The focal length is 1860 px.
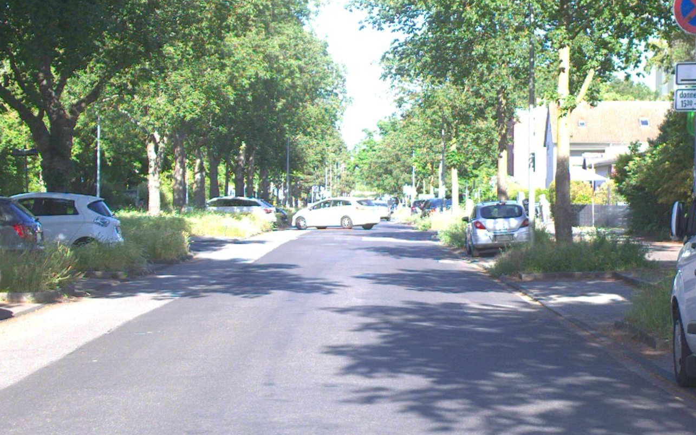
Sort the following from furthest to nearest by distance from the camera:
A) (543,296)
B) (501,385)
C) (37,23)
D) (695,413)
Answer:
(37,23)
(543,296)
(501,385)
(695,413)

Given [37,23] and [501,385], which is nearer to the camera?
[501,385]

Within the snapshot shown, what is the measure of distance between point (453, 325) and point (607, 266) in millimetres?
12685

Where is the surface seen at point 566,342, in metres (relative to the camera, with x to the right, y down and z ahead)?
(2.44, 1.38, 20.65)

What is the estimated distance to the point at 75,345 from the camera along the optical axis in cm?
1910

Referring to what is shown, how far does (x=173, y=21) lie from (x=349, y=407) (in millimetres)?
29471

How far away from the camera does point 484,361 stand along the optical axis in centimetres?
1787

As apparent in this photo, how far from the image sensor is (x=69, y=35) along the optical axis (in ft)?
113

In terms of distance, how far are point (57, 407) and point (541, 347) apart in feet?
25.1

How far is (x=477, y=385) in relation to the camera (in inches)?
611

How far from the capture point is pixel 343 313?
24.3 m

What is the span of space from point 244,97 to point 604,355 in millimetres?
54089

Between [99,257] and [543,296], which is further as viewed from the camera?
[99,257]

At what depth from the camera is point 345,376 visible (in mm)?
15837

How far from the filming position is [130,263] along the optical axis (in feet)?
116

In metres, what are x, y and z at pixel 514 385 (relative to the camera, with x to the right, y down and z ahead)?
(1.40, 1.41, 15.66)

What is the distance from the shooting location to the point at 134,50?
141ft

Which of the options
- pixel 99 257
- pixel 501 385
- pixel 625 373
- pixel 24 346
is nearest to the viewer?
pixel 501 385

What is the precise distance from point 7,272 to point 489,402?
377 inches

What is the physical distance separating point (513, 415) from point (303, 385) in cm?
226

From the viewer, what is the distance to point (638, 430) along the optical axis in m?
12.8

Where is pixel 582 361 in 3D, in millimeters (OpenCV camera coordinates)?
(2327, 1419, 18400)

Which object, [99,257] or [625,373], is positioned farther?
[99,257]
